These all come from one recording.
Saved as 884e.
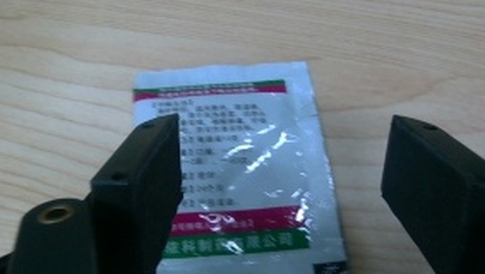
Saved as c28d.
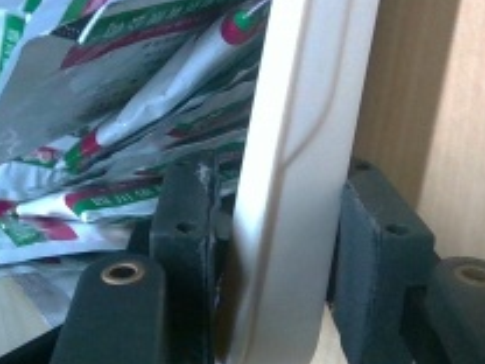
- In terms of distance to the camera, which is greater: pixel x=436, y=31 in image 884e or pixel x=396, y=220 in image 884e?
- pixel x=436, y=31 in image 884e
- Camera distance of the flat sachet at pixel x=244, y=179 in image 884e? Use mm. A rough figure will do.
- about 128 mm
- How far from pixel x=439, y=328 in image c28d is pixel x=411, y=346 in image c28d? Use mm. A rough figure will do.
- about 10 mm
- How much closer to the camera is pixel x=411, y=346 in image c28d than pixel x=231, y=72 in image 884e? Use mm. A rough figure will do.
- 75 mm
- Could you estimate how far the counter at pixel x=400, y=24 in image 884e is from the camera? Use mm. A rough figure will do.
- about 157 mm
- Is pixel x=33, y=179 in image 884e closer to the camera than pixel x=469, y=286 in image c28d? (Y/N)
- N
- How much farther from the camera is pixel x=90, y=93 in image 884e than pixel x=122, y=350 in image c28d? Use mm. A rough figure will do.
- 94 mm
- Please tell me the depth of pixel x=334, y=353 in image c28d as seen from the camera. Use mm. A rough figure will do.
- about 140 mm
